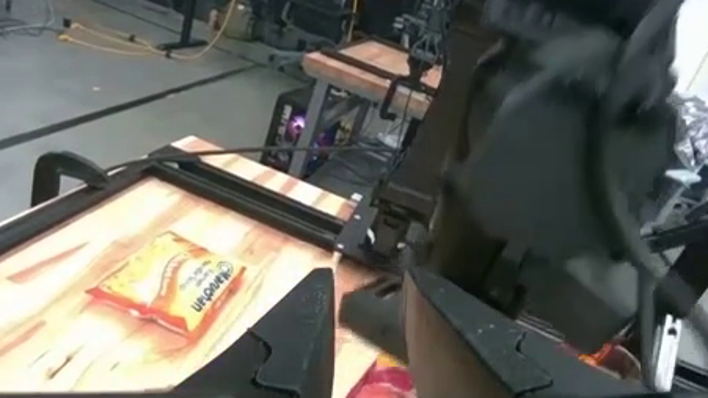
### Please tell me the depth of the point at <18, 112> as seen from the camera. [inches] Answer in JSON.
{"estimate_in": 106.4}

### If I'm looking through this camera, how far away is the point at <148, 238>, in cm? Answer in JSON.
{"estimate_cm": 63.1}

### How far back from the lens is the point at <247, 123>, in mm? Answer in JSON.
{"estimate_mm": 3659}

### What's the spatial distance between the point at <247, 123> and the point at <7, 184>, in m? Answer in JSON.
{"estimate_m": 1.783}

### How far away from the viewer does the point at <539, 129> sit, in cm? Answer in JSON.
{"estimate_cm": 18.4}

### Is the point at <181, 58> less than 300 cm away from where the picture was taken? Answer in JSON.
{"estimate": false}

